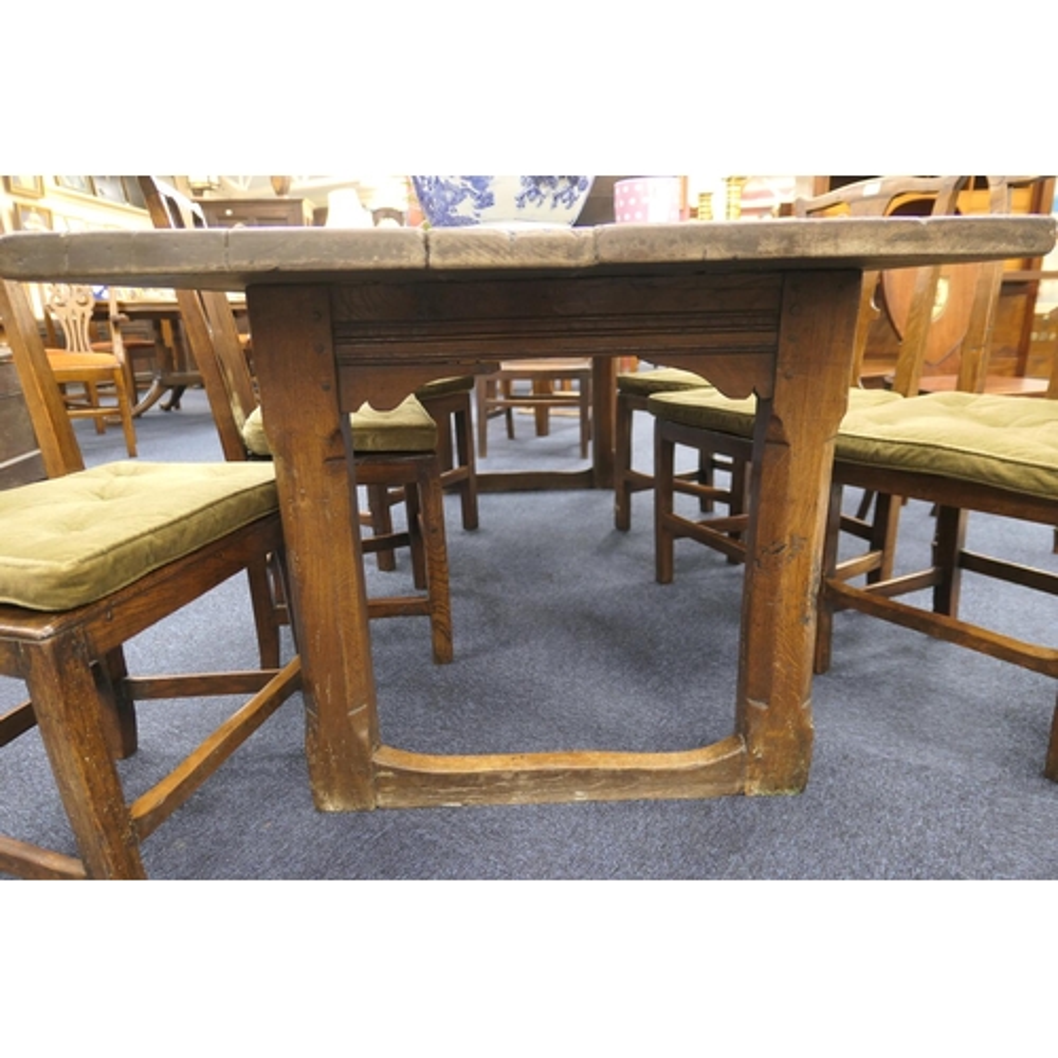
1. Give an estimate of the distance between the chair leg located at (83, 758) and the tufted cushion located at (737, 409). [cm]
115.9
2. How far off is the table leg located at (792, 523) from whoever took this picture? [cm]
119.3
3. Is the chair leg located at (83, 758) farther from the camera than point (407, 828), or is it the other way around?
point (407, 828)
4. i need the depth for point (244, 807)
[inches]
52.0
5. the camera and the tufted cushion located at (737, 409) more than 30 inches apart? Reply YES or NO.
YES
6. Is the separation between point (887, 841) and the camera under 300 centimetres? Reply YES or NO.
YES
